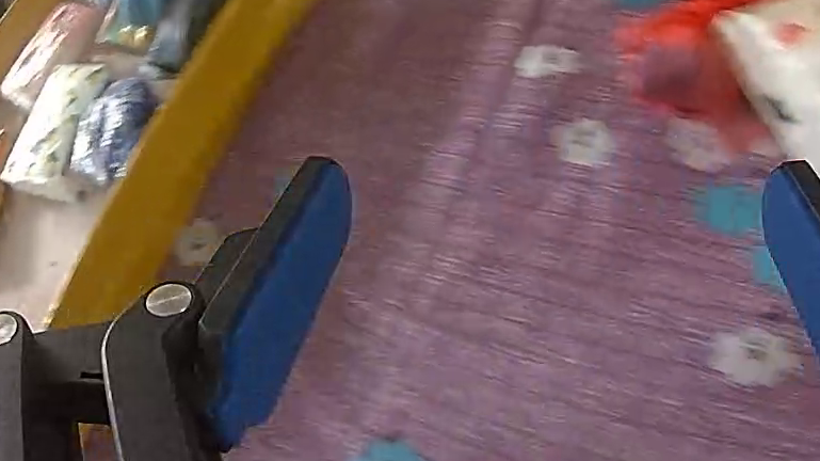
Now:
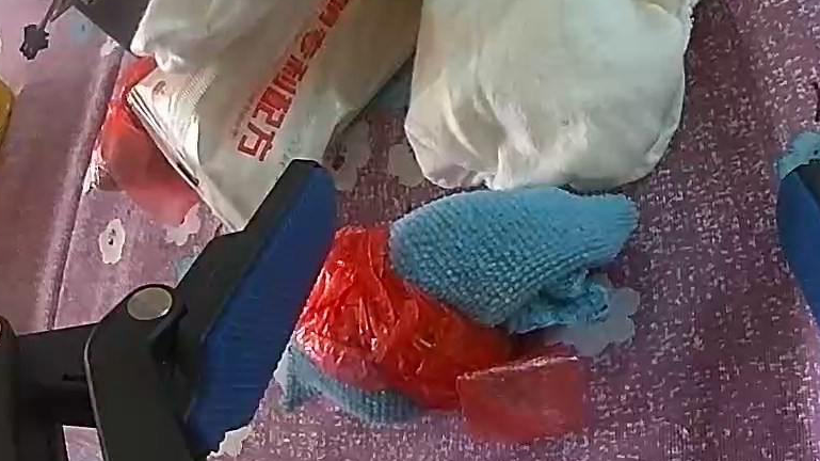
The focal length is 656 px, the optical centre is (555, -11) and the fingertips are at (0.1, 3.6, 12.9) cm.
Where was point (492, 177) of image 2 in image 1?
out of view
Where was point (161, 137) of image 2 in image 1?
[753, 73]
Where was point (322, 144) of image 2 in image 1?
out of view
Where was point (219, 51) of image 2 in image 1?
out of view
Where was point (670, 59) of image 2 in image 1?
out of view
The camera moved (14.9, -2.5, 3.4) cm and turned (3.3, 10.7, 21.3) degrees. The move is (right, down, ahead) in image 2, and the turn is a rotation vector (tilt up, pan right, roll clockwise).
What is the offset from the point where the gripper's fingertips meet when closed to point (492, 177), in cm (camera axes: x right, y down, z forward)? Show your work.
Match in image 1: out of view, so can't triangulate
Depth ~ 13.7 cm
Right of the camera = (x - centre x) * depth / focal length = (492 - 555) * 13.7 / 656 = -1.3 cm
Down from the camera = (y - centre y) * depth / focal length = (177 - (-11)) * 13.7 / 656 = 3.9 cm
Offset = (right, down, depth) - fingertips = (-1.3, 3.9, 13.7) - (0.1, 3.6, 12.9) = (-1.4, 0.3, 0.8) cm
If I closed now, would that point be between the fingertips? maybe
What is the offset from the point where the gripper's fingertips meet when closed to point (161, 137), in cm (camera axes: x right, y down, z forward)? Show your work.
Match in image 1: (753, 73)
Lens distortion: too large to triangulate
Depth ~ 16.3 cm
Right of the camera ~ -11.5 cm
Down from the camera ~ 4.3 cm
Offset = (right, down, depth) - fingertips = (-11.5, 4.3, 16.3) - (0.1, 3.6, 12.9) = (-11.6, 0.7, 3.4) cm
If I closed now, would that point be between the fingertips? no
